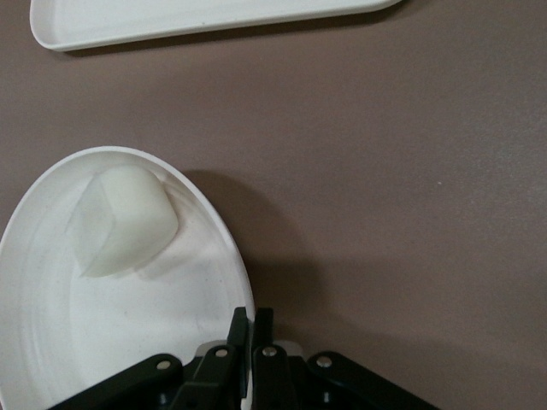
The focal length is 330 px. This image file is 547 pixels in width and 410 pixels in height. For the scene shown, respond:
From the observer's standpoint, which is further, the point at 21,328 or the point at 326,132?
the point at 21,328

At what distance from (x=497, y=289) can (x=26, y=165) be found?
1.141 ft

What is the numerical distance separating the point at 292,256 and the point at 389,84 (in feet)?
0.352

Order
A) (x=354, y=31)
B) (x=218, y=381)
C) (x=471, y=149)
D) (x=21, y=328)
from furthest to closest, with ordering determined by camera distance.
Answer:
(x=21, y=328) > (x=354, y=31) > (x=471, y=149) > (x=218, y=381)

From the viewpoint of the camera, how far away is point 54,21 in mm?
271

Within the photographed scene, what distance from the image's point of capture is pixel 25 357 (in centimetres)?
21.7

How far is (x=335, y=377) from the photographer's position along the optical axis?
101 mm

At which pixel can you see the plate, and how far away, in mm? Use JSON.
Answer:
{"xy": [129, 342], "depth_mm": 219}

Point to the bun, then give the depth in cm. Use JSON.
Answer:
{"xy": [124, 221], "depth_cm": 18.4}

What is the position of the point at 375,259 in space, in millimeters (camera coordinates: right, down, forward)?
(52, 28, 172)

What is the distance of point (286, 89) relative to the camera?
197 mm

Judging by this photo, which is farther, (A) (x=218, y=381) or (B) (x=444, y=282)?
(B) (x=444, y=282)

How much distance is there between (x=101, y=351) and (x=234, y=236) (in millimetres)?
128

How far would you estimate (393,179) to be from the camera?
0.172m

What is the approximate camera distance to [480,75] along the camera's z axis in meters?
0.161

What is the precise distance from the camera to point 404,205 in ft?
0.555

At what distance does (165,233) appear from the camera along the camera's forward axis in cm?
19.9

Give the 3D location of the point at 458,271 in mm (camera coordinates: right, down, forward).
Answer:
(88, 31, 158)

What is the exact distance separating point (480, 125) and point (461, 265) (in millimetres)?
69
